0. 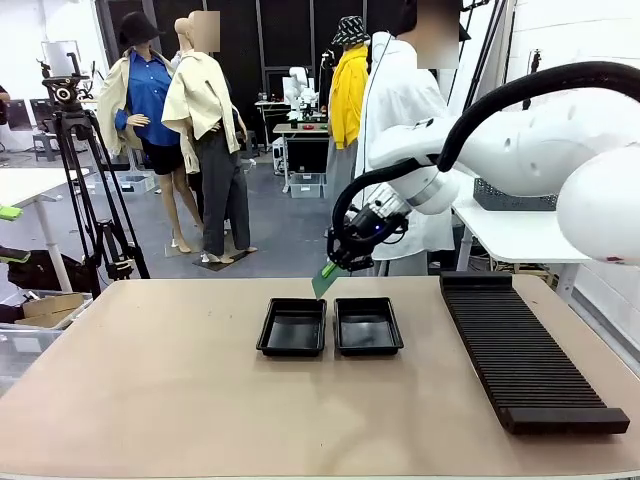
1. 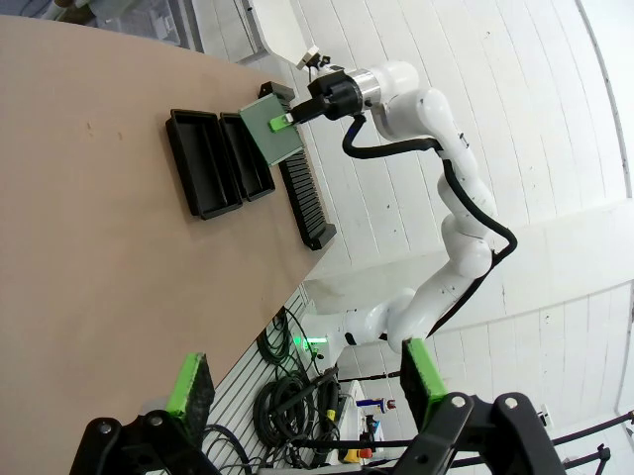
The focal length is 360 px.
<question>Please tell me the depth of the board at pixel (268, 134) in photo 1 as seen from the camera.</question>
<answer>approx. 616 millimetres</answer>
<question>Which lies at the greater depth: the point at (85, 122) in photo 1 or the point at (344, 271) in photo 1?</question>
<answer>the point at (344, 271) in photo 1</answer>
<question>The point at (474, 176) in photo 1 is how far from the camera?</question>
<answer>approx. 714 millimetres</answer>
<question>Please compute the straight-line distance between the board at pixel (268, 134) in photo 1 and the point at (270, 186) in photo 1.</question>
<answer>approx. 197 millimetres</answer>
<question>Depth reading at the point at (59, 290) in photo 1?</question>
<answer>approx. 312 millimetres</answer>
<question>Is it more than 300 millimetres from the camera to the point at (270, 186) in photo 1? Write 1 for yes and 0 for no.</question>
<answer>1</answer>
